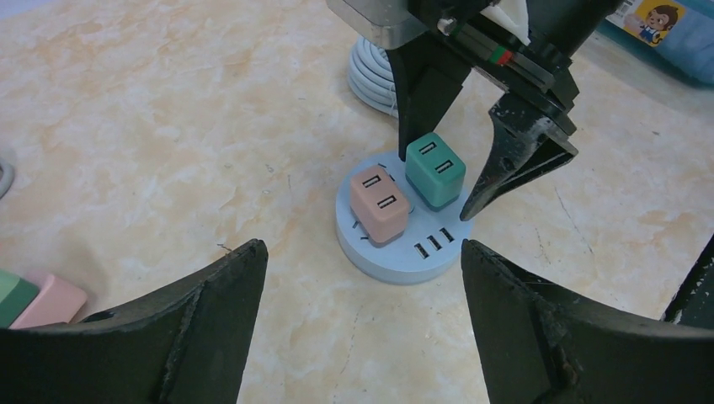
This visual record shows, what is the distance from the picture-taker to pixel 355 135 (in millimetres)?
354

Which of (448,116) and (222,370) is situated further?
(448,116)

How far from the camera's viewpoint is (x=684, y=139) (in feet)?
1.195

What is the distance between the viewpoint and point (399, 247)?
266 mm

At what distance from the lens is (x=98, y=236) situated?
295 millimetres

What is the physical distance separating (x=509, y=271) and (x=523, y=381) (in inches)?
1.16

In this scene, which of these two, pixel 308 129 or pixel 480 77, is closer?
pixel 308 129

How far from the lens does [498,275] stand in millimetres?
108

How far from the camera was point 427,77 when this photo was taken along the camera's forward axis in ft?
0.730

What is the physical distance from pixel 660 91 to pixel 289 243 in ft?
1.417

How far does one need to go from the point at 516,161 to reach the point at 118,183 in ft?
1.065

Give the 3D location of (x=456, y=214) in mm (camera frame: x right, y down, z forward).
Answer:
(72, 9, 280)

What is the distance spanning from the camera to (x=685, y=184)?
33.6 centimetres

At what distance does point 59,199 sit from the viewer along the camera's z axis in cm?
31.1

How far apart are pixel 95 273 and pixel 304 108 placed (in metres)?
0.229

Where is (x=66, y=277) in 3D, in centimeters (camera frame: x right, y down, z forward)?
(-22.8, 5.8, 27.7)

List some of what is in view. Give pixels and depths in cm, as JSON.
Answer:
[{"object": "socket", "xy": [387, 271], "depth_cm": 26.4}]

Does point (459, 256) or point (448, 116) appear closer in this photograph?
point (459, 256)
